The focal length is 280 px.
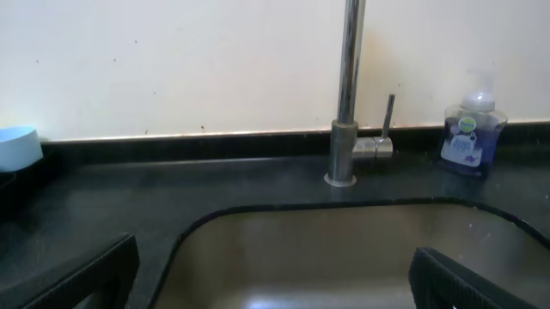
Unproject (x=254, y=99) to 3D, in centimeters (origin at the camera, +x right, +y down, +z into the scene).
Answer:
(-3.1, -9.5, 46.0)

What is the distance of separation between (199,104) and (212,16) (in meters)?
0.13

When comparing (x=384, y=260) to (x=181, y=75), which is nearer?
(x=384, y=260)

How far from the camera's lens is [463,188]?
0.38 m

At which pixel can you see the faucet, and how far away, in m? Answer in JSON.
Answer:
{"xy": [347, 86], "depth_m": 0.357}

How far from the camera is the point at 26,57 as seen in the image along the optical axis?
0.43m

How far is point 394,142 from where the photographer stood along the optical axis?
1.570ft

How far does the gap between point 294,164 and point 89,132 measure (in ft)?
1.17

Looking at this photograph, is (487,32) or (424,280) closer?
(424,280)

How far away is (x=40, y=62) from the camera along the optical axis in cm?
43.4

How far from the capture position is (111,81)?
1.464 feet

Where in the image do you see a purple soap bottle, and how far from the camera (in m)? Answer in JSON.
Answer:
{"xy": [468, 136], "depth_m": 0.401}

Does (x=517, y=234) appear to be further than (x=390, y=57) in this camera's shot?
No

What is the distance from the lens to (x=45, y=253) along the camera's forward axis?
32.1 cm

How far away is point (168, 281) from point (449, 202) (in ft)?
1.15

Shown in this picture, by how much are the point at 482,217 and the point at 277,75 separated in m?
0.34

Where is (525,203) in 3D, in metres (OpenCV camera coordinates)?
(0.314, 0.058, 0.348)

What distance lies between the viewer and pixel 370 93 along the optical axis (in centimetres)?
45.9

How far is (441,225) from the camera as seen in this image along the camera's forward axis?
0.36 meters
